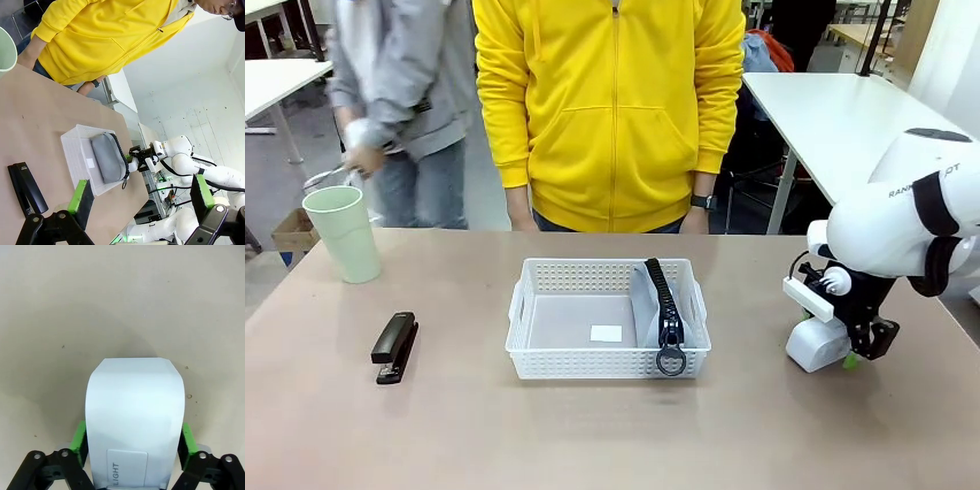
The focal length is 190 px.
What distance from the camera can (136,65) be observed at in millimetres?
2899

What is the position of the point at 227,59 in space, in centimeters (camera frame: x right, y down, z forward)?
(208.9, -126.8, 313.0)

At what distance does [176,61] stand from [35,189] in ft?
10.22

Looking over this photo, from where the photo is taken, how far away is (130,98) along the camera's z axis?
5.788ft

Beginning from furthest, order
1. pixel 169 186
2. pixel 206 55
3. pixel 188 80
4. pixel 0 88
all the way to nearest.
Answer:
pixel 188 80
pixel 206 55
pixel 169 186
pixel 0 88

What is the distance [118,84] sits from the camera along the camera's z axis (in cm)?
157.6

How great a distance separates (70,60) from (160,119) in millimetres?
3203

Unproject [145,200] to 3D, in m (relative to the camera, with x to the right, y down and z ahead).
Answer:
(0.139, 0.471, 1.048)

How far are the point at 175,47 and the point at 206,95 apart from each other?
1.33 meters

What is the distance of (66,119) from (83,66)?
0.704ft

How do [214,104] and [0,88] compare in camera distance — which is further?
[214,104]

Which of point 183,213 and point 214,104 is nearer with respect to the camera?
point 183,213

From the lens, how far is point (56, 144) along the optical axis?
1.723ft

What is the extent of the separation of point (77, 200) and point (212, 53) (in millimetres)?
3484

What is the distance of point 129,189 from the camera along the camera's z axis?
2.887ft

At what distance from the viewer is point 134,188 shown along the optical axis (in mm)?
949

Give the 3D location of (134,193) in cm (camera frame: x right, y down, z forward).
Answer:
(6.2, 37.2, 92.5)

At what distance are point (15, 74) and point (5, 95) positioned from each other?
90 millimetres

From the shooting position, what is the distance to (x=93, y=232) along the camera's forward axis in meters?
0.50

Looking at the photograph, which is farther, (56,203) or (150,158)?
(150,158)

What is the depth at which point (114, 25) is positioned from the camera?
0.56 m

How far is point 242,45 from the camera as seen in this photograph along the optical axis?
2.52 m

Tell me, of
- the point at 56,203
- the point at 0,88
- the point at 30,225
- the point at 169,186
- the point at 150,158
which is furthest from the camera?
the point at 169,186
